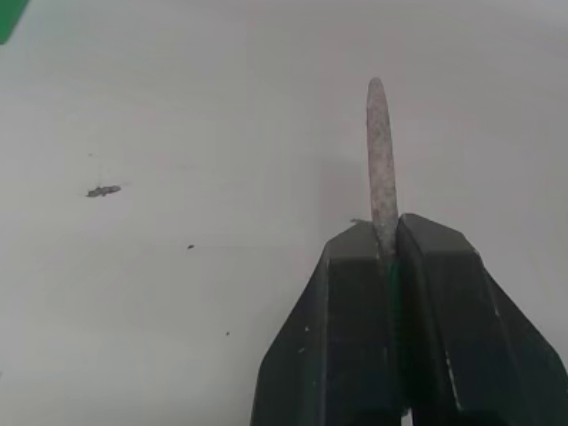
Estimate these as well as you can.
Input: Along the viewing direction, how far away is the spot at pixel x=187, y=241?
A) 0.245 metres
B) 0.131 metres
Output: B
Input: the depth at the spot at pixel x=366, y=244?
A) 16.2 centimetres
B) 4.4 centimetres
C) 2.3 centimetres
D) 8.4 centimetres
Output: D
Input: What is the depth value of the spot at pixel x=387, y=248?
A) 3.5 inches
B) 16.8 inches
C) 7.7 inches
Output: A
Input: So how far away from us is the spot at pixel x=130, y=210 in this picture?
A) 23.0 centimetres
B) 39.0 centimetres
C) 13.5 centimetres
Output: C
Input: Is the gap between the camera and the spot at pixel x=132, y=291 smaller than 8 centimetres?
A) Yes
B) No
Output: B
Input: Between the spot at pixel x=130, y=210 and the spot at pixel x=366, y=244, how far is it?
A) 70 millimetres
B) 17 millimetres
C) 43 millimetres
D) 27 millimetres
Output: A
